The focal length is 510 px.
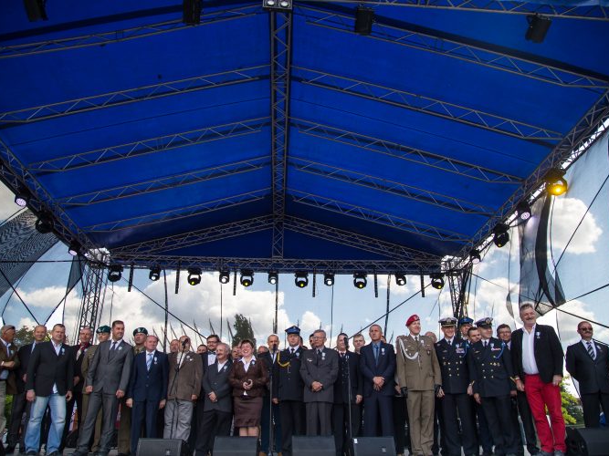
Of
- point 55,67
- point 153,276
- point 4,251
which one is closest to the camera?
point 55,67

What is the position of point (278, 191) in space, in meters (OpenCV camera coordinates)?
(-0.62, -0.85, 11.87)

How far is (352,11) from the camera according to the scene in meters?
6.53

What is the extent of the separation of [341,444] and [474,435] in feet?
4.64

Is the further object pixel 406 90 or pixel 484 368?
pixel 406 90

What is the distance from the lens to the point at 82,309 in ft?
39.7

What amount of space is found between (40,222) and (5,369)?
4.71 m

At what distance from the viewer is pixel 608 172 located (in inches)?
272

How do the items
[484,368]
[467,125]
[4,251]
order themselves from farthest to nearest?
[4,251], [467,125], [484,368]

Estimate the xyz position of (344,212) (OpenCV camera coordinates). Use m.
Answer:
(0.92, -0.34, 11.55)

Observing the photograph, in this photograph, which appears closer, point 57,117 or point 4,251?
point 57,117

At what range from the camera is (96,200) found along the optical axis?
1024 centimetres

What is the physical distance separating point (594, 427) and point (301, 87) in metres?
6.16

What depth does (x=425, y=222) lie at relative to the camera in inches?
451

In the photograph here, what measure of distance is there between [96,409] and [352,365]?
2.79 metres

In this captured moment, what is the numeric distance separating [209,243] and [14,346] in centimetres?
735

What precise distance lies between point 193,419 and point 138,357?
1.17 meters

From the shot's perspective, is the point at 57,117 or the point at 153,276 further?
the point at 153,276

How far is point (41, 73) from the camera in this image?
22.1ft

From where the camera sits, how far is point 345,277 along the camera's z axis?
13.6 metres

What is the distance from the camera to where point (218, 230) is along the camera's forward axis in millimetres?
12822

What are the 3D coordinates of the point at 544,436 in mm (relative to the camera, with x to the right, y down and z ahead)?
(2211, 1921, 4650)

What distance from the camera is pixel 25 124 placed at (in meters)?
7.56
